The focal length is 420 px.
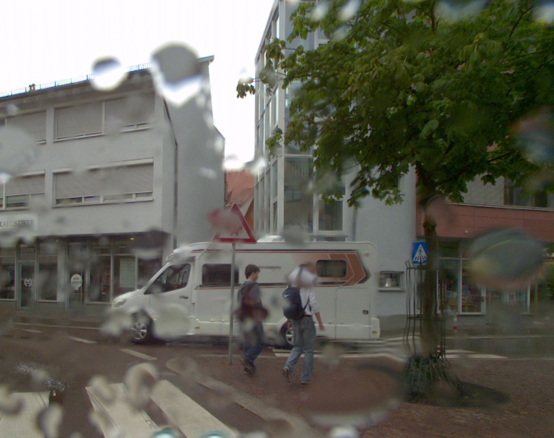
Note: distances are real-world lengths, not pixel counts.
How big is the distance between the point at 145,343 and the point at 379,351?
5653 mm

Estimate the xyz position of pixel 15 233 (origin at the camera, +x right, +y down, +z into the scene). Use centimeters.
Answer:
(-1116, 48, 1633)

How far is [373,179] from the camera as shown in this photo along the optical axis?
8085 mm

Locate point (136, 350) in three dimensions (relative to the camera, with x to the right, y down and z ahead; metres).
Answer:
(-3.12, 2.86, 8.68)

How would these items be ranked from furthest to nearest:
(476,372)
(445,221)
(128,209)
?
1. (445,221)
2. (128,209)
3. (476,372)

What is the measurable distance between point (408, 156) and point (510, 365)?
199 inches

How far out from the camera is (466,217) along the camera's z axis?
58.2 feet

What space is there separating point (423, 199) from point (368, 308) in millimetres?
4503

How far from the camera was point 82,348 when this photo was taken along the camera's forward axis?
339 inches

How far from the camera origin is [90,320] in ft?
48.7

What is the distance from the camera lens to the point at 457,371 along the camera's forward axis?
7.56 meters

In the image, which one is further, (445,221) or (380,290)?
(445,221)

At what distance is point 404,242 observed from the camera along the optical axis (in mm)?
16842

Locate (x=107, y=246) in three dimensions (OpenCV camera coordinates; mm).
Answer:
(-7092, 1069, 16655)

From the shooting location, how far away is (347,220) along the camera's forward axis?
56.2ft

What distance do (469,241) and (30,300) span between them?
20.3m

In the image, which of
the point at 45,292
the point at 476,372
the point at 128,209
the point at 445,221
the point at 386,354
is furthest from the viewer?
the point at 45,292

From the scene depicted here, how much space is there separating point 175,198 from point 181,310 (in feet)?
23.7

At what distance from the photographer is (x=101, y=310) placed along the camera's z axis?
638 inches

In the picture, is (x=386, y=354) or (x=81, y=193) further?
(x=81, y=193)

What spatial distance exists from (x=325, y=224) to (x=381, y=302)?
937 centimetres

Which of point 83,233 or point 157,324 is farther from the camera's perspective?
point 83,233

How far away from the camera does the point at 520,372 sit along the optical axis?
7.63 metres
